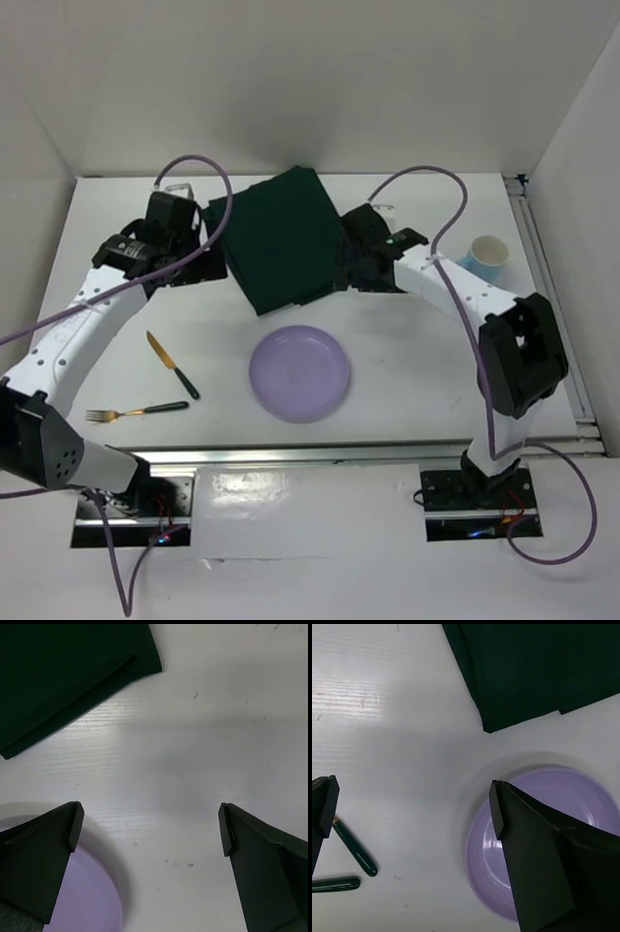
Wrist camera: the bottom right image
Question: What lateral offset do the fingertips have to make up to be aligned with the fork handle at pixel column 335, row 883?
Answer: 99 mm left.

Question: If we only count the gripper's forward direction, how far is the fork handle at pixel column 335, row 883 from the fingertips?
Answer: Approx. 20 mm.

